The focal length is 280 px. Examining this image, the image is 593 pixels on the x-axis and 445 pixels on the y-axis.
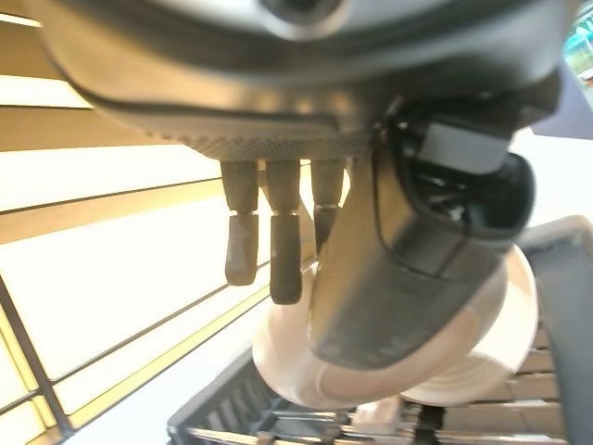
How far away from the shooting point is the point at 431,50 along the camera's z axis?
4.5 centimetres

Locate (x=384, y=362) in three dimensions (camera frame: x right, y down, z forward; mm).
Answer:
(24, 40, 89)

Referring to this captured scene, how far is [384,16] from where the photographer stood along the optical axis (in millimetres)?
44

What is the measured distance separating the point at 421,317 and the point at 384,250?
0.081 feet

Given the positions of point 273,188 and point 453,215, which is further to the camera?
point 273,188

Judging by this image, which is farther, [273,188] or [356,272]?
[273,188]

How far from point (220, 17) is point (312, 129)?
27mm

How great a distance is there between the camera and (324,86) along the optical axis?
2.08 inches

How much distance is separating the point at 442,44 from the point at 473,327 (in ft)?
0.452

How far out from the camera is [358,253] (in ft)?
0.224

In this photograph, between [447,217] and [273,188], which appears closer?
[447,217]

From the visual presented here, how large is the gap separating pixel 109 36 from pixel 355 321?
81mm

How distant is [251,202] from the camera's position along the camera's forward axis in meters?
0.119

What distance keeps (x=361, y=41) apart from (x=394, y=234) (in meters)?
0.034

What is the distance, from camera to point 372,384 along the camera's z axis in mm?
146

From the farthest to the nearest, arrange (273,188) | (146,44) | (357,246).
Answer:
(273,188) > (357,246) > (146,44)

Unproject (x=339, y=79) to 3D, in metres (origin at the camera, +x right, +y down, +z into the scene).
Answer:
(0.005, -0.028, 0.051)

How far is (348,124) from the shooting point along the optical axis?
62mm

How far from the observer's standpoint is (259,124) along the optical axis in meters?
0.064

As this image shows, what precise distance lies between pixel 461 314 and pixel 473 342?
2.7cm

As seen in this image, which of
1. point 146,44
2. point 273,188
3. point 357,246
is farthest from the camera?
point 273,188

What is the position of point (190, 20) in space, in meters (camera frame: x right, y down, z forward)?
(-0.019, -0.034, 0.045)

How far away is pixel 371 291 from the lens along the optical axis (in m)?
0.071
